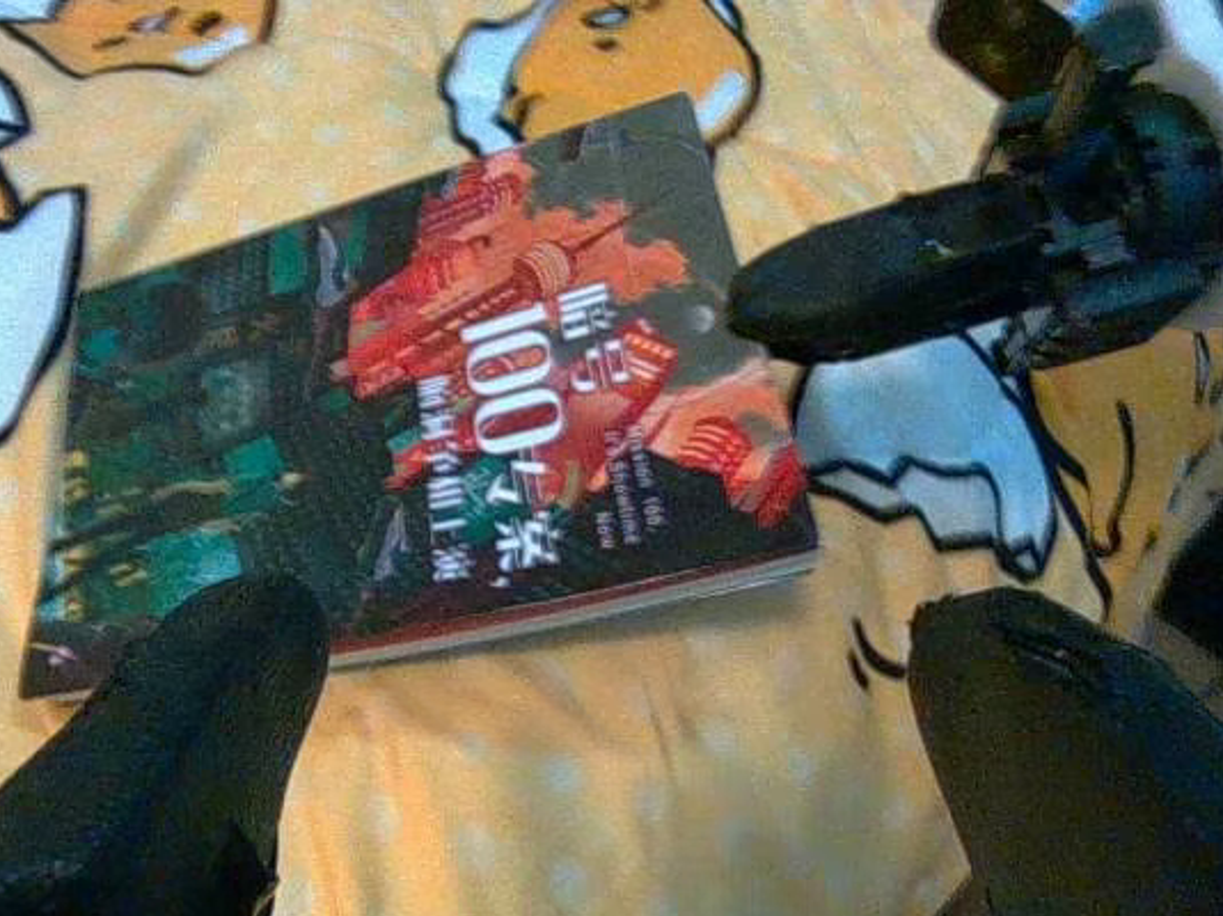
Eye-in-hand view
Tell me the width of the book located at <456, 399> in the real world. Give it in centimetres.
~19.4 cm
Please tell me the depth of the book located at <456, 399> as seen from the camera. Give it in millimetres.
~256 mm
